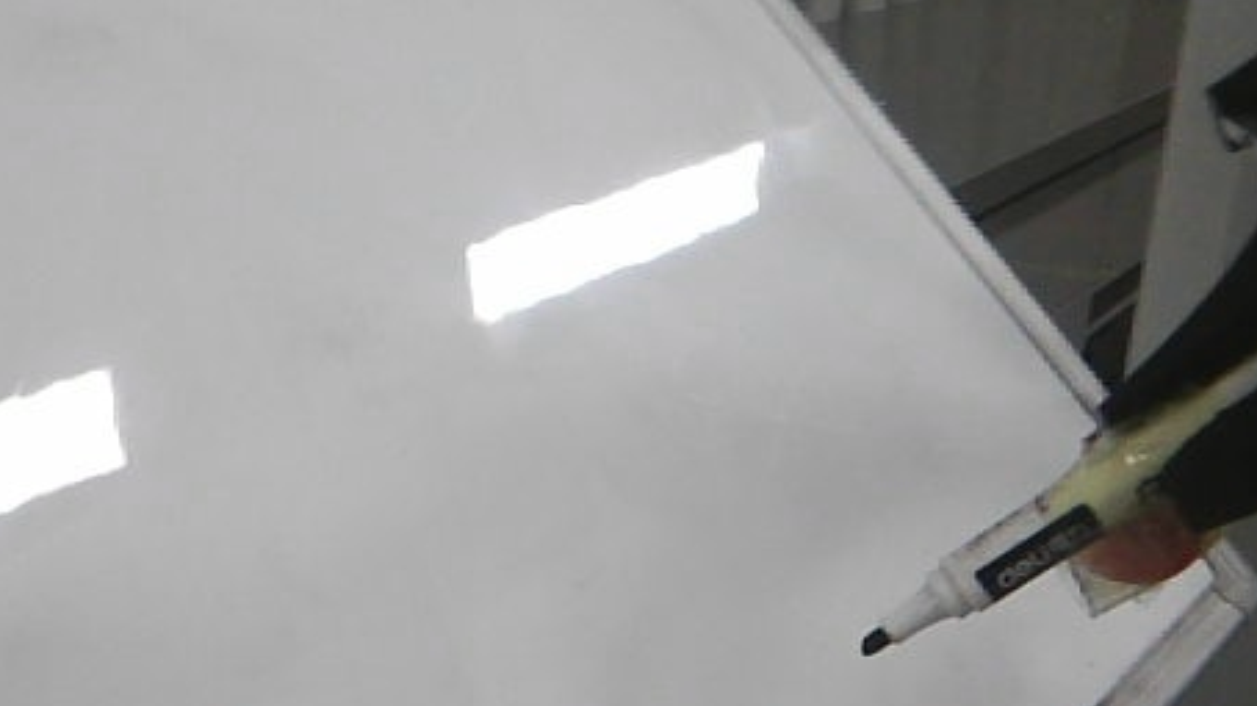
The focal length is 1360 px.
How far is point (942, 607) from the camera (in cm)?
30.5
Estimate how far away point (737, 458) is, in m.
0.456
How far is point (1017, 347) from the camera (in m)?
0.578
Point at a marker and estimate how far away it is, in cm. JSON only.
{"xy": [1117, 474], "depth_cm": 29.2}
